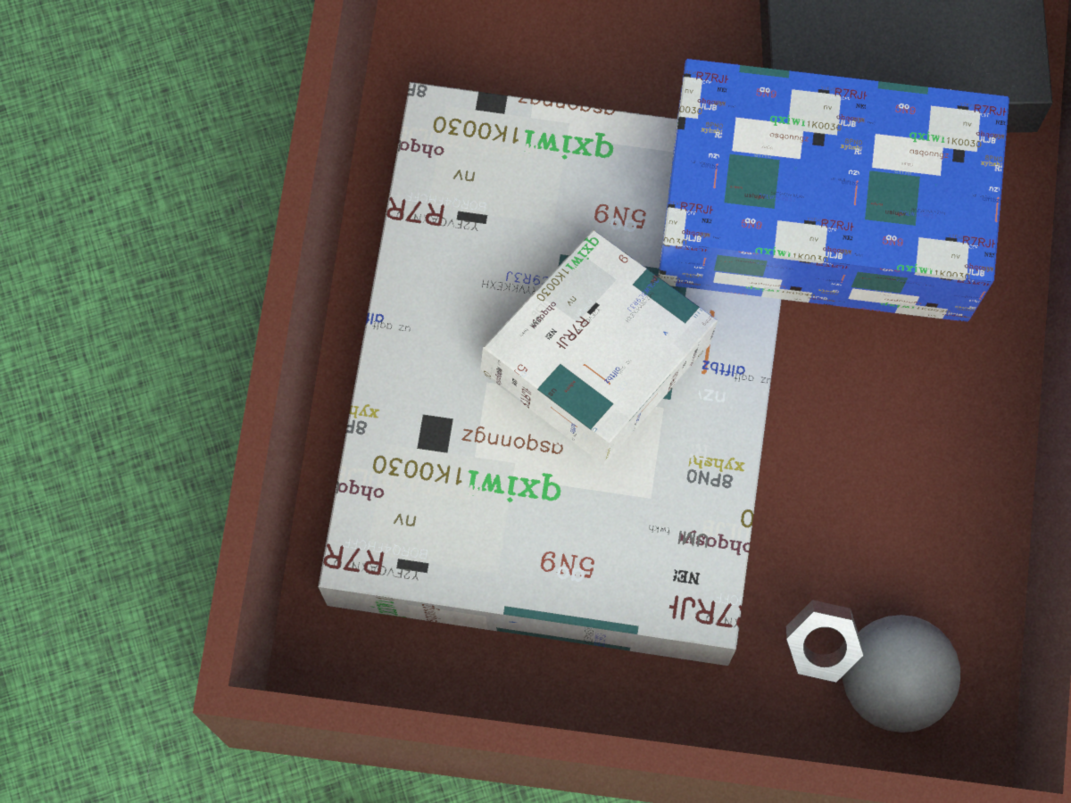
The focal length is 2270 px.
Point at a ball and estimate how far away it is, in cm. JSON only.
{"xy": [903, 674], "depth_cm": 107.3}
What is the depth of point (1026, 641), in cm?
112.4
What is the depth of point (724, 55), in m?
1.222
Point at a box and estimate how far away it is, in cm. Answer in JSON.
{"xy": [598, 346], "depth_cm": 108.6}
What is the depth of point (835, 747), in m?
1.120
